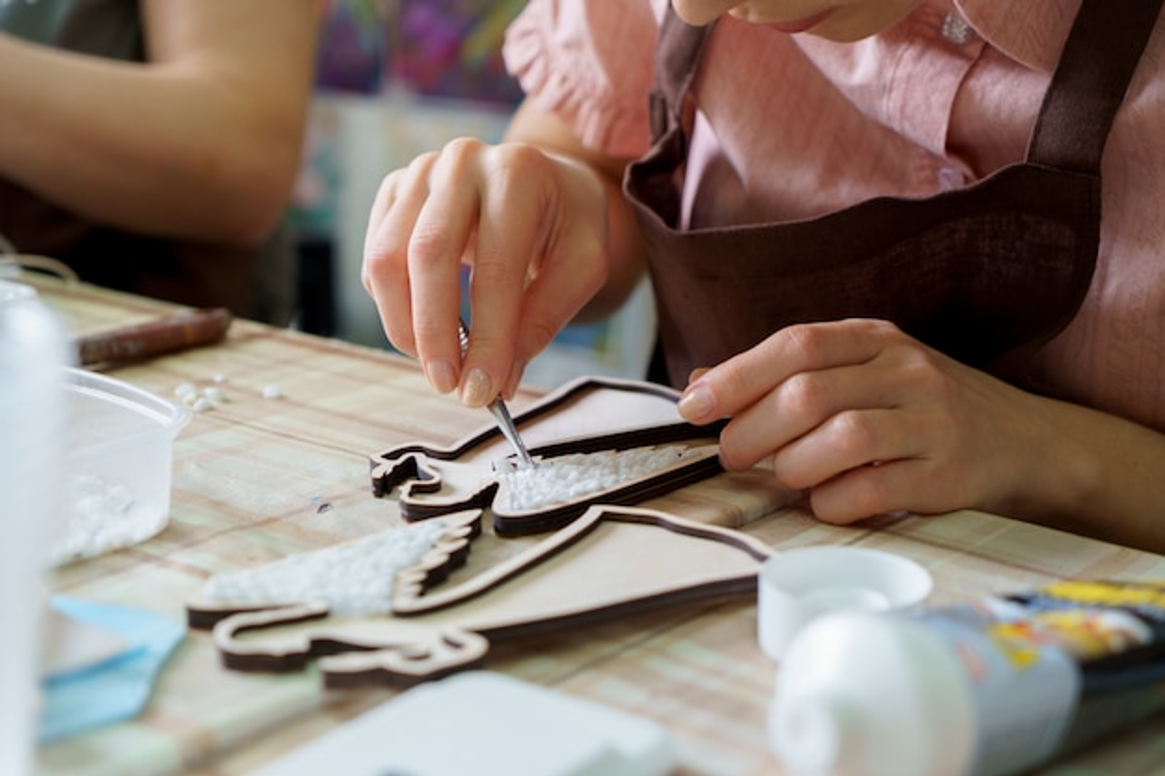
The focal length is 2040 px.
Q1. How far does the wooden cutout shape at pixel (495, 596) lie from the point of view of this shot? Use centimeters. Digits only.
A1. 64.5

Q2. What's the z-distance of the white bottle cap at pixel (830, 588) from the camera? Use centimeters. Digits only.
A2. 63.1

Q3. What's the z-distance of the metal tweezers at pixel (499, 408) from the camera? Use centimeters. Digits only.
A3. 79.2

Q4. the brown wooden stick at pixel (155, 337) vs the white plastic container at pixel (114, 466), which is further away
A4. brown wooden stick

